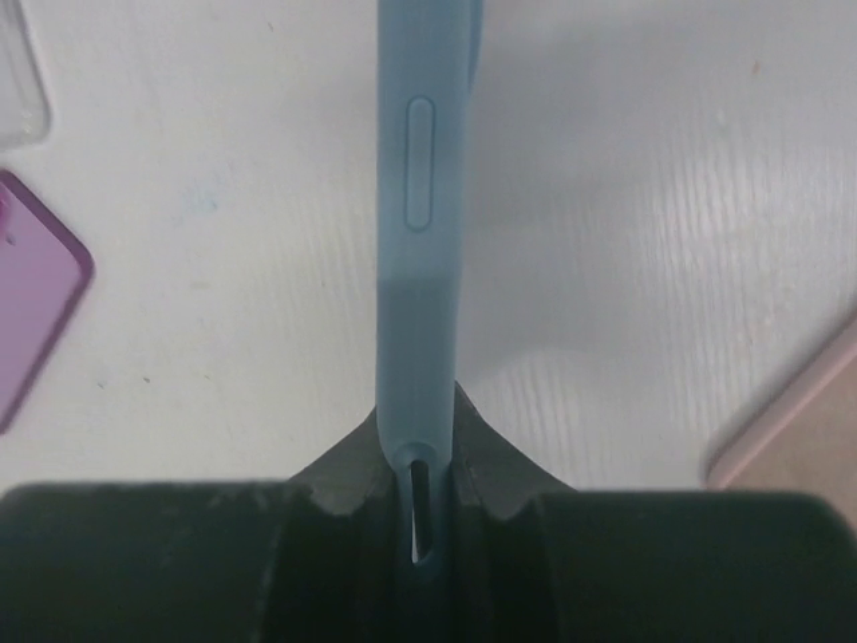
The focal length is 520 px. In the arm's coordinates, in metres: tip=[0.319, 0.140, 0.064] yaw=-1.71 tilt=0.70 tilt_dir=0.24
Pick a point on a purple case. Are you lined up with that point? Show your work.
Purple case: pixel (46, 267)
Going straight down, the gripper lands at: (469, 339)
Gap right in the image: about -0.212 m
Gap up in the image: about 0.020 m
Image right, in the arm's axes = (cos(yaw), sin(yaw)) = (cos(-1.71), sin(-1.71)) = (-0.139, -0.990)
Image up, in the arm's axes = (-sin(yaw), cos(yaw)) = (0.990, -0.139)
Move = gap right * image right + gap up * image up = -0.212 * (-0.139, -0.990) + 0.020 * (0.990, -0.139) = (0.049, 0.207) m
Target = tip + move = (0.319, 0.140) + (0.049, 0.207) = (0.368, 0.347) m
Length of the move = sqrt(0.049^2 + 0.207^2) = 0.213 m
Lined up (within 0.02 m)? 0.213 >= 0.02, so no
